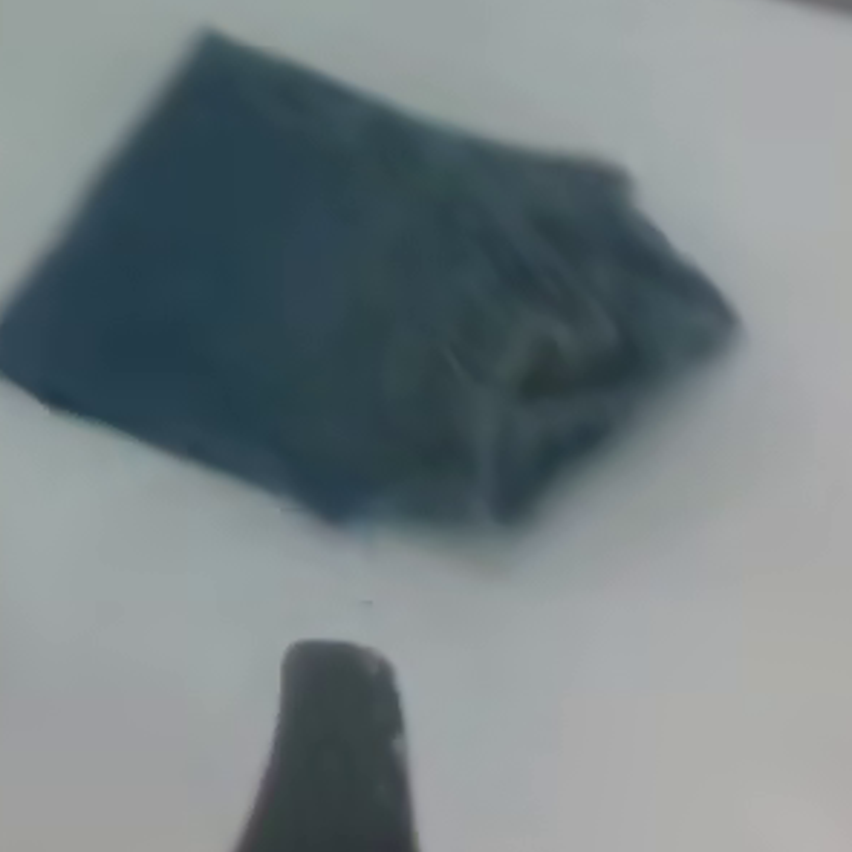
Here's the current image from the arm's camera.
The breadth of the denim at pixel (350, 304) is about 27.4 centimetres.
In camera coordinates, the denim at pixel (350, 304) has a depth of 77.2 centimetres.
